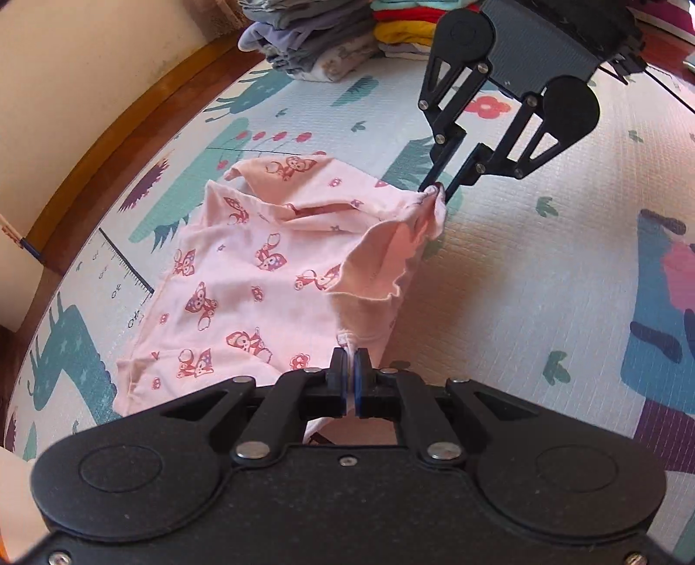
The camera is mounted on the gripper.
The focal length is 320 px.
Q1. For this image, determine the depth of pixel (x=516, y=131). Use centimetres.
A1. It's 18.0 cm away.

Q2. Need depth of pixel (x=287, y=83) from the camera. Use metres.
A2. Pixel (x=287, y=83) sits about 0.593 m away.

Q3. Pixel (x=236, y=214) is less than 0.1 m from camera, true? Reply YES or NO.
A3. NO

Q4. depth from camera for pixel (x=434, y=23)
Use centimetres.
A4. Approximately 38.8 cm.

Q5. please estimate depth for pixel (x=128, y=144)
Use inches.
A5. Roughly 37.4 in.

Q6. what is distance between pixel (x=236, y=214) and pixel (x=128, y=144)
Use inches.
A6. Close to 44.4 in.

